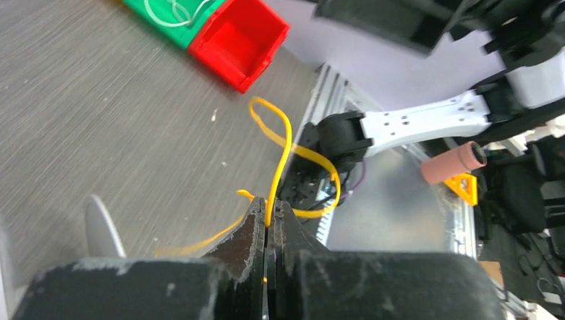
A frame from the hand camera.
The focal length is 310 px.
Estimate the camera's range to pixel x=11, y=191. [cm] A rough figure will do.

34 cm

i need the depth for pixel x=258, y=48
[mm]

654 mm

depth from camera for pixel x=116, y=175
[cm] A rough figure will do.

41 cm

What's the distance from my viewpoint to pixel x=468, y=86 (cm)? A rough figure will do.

71 cm

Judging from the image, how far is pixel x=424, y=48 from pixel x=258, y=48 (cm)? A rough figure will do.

51 cm

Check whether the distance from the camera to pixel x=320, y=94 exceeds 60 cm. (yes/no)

yes

